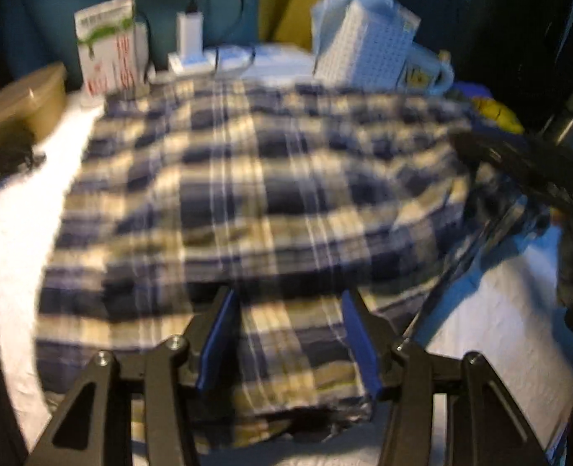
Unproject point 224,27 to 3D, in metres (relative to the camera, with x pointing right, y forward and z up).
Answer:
(-0.078, 0.246, 0.260)

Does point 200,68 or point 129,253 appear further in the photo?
point 200,68

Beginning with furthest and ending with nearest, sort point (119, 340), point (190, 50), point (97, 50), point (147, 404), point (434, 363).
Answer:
point (190, 50), point (97, 50), point (119, 340), point (434, 363), point (147, 404)

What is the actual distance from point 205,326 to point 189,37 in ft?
1.017

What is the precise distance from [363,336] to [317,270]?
4.5 cm

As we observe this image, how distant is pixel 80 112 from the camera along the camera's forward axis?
20.4 centimetres

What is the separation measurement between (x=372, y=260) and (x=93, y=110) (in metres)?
0.314

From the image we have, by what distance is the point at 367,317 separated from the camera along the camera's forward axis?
94 mm

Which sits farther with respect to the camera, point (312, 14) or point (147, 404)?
point (312, 14)

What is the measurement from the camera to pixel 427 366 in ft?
0.208

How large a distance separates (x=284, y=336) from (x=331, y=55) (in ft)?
1.019

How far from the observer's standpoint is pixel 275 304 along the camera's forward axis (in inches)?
4.75

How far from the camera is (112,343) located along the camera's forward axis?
9.8 cm

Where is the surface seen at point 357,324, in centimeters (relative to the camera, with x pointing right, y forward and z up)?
(2.8, 9.5, -3.6)

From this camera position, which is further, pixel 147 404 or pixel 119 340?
pixel 119 340

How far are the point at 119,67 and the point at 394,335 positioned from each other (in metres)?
0.329

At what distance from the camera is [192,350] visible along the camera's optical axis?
2.79 inches

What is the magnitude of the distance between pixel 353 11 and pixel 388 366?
1.031 feet

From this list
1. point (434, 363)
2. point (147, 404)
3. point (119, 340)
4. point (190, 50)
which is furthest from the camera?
point (190, 50)

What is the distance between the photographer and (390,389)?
6.3cm

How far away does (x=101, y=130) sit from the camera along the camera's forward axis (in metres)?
0.174

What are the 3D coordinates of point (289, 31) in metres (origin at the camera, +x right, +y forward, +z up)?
(0.005, 0.287, 0.285)

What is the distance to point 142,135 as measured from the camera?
0.174 meters
